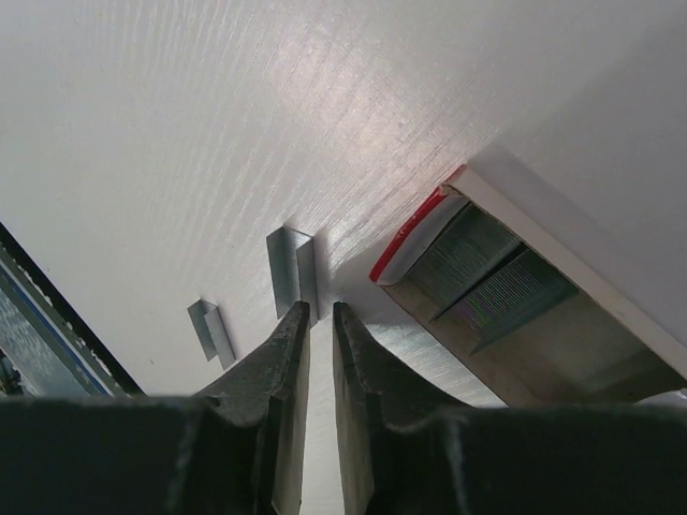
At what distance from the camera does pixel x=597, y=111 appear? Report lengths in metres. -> 0.080m.
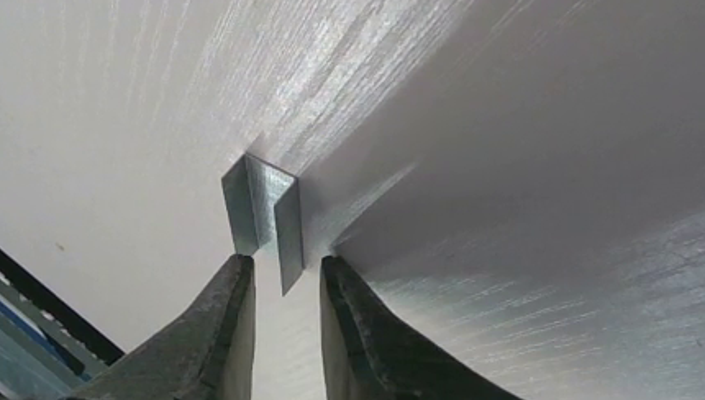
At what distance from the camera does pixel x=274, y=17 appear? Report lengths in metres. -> 0.105m.
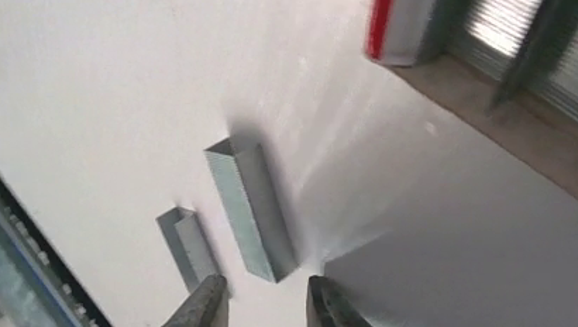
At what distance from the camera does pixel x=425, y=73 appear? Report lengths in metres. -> 0.085m.
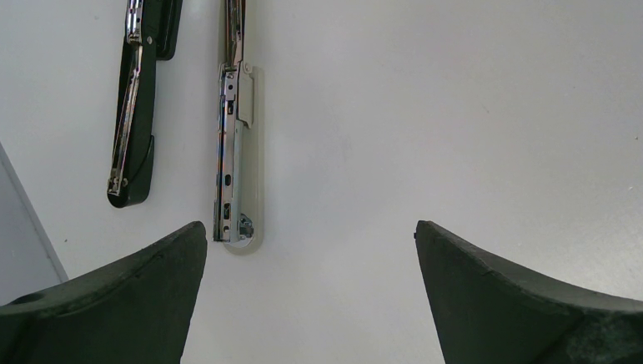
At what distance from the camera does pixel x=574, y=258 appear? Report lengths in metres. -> 0.233m.
